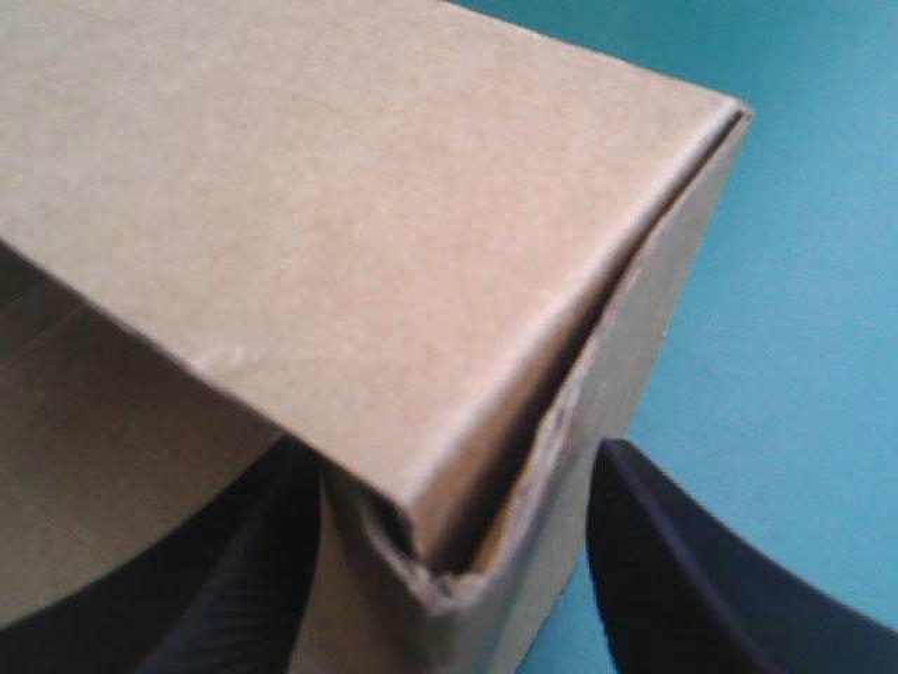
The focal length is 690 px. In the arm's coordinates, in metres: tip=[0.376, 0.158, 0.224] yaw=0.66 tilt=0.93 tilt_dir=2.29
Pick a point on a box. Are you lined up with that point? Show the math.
Box: pixel (351, 212)
Spot straight below the gripper: (455, 486)
Offset right in the image ≈ -0.013 m
Offset up in the image ≈ 0.027 m
Image right, in the arm's axes = (cos(yaw), sin(yaw)) = (cos(0.66), sin(0.66)) = (0.790, 0.613)
Image up, in the arm's axes = (-sin(yaw), cos(yaw)) = (-0.613, 0.790)
Move = offset right * image right + offset up * image up = -0.013 * (0.790, 0.613) + 0.027 * (-0.613, 0.790) = (-0.027, 0.013) m
Target = tip + move = (0.376, 0.158) + (-0.027, 0.013) = (0.349, 0.171) m
Length of the move = sqrt((-0.027)^2 + 0.013^2) = 0.030 m
Lined up (within 0.02 m)? 0.030 >= 0.02, so no
